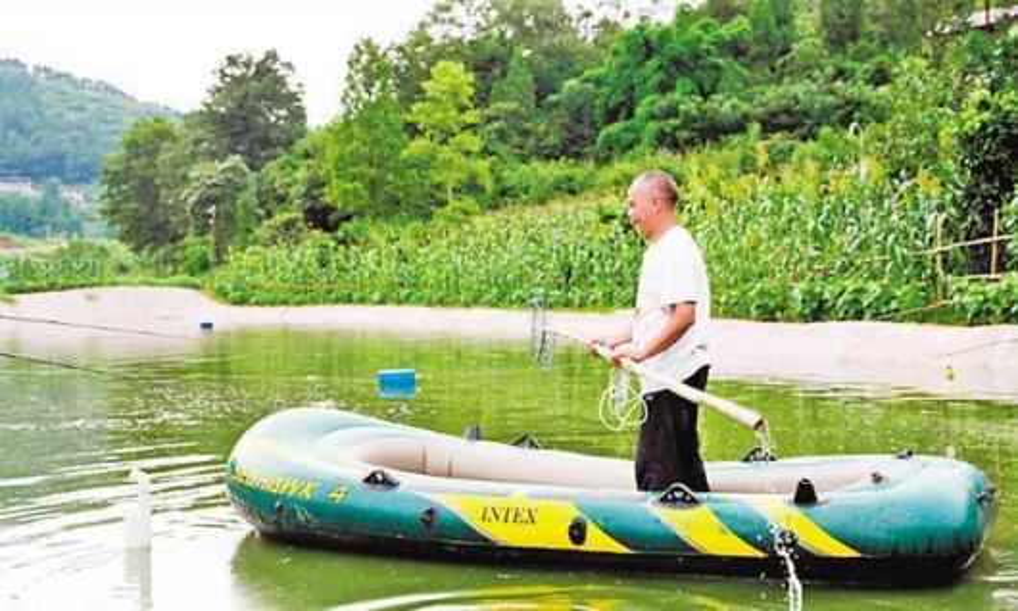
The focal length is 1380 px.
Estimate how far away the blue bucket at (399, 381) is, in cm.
1268.8
